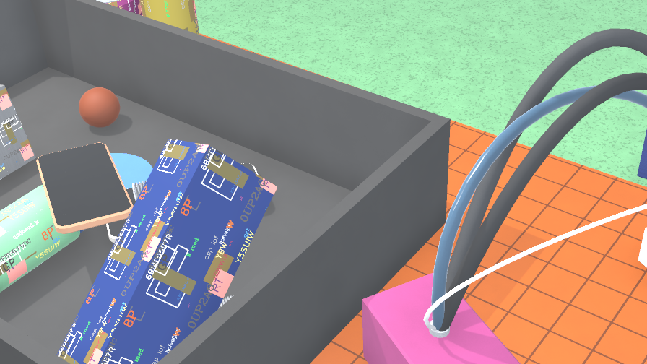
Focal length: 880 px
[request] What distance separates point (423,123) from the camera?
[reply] 31.3 inches.
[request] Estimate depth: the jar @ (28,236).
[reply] 31.2 inches.
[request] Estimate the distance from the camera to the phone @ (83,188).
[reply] 31.8 inches.
